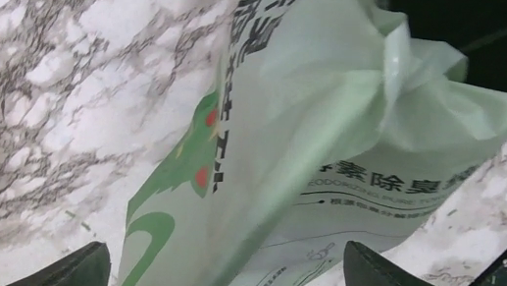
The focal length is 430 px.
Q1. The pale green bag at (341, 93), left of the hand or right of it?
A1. right

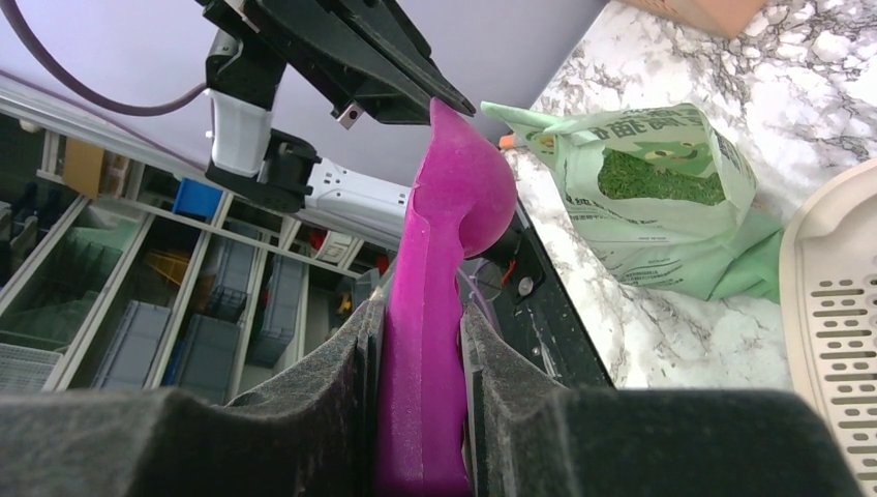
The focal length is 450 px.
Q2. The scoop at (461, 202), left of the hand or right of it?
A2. right

